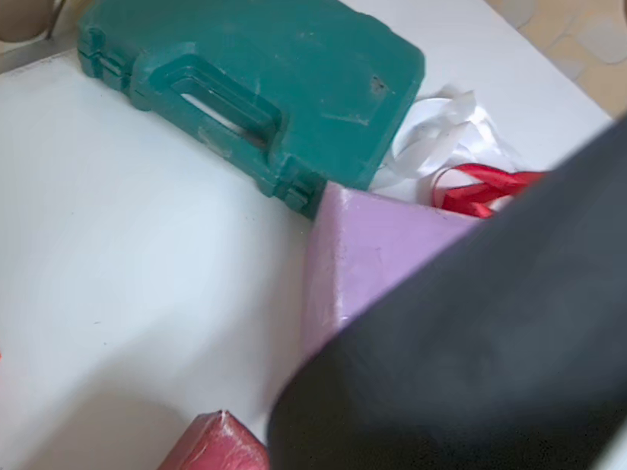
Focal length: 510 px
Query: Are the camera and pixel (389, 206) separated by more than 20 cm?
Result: Yes
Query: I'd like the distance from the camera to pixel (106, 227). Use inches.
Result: 13.9 in
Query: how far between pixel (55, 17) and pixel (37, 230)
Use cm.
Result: 18.6 cm
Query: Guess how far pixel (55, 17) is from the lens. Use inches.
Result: 16.2 in
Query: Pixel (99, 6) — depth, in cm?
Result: 36.1 cm
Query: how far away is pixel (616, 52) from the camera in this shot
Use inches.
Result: 23.9 in
